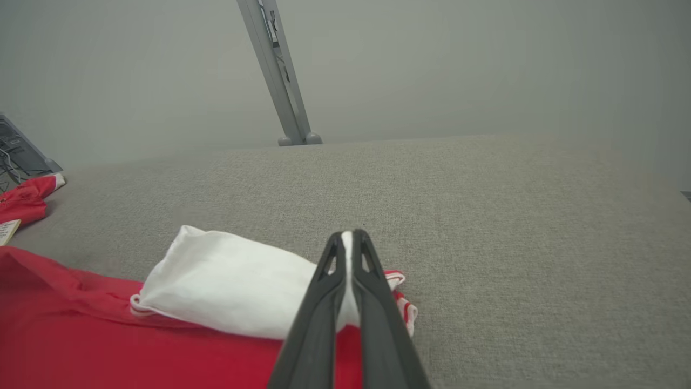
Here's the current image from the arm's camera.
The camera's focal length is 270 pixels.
point <619, 34> depth from viewpoint: 42 cm
farther target (point <419, 62>, point <196, 188>): point <419, 62>
point <441, 355> depth (from camera): 16 cm
larger camera distance point <214, 272> or point <137, 349>: point <137, 349>
straight-line distance point <196, 188> to point <137, 349>: 21 cm
